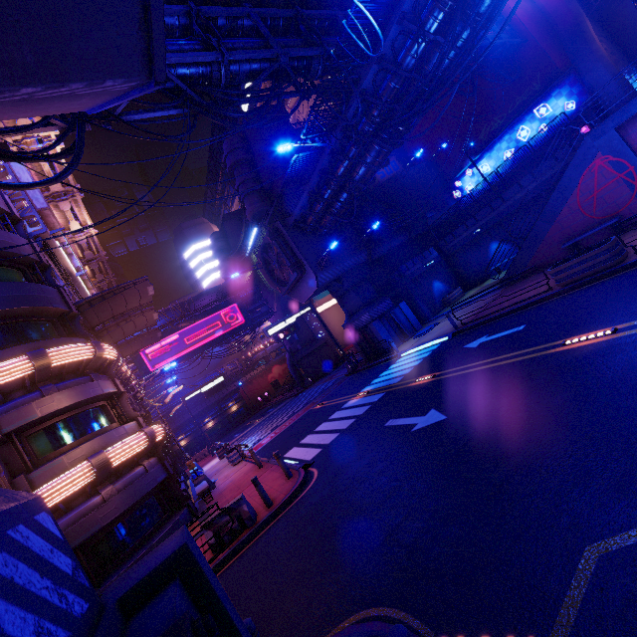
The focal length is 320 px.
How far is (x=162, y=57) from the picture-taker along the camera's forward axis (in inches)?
151

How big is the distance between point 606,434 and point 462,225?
25932mm

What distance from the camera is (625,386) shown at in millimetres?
5668

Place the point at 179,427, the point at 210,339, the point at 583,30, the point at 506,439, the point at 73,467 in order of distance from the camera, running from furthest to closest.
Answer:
1. the point at 179,427
2. the point at 210,339
3. the point at 583,30
4. the point at 73,467
5. the point at 506,439

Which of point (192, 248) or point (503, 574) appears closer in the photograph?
point (503, 574)

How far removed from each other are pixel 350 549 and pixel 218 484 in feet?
49.5

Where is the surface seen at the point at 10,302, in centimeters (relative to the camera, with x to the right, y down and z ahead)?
(-1279, -68, 1323)

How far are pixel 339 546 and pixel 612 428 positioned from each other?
209 inches

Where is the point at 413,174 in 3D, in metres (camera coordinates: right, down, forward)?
(9.61, -14.53, 32.19)

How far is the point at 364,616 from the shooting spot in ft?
15.2

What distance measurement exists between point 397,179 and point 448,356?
22.8 metres

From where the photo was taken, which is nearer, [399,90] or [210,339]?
[399,90]

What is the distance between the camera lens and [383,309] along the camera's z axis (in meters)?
25.9

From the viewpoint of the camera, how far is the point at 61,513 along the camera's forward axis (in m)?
11.5

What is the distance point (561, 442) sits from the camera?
5.38 meters

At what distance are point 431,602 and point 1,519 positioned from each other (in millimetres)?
4816

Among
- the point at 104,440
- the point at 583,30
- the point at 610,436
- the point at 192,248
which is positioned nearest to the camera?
the point at 610,436

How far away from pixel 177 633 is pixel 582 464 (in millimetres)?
5592

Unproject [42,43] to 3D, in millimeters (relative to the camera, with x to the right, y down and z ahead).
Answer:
(-2722, -2712, 3139)

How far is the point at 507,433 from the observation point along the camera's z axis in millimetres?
6535

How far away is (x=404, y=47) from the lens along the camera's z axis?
13406mm

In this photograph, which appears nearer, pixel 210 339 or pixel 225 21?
pixel 225 21

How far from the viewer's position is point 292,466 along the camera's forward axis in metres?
13.0
